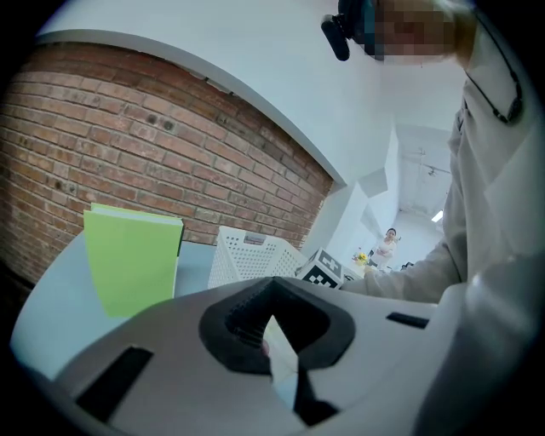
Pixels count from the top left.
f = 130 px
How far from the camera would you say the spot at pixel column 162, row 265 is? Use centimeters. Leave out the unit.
18.4

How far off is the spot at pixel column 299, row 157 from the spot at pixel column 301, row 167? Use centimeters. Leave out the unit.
6.0

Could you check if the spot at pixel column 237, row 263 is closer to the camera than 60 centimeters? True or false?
true

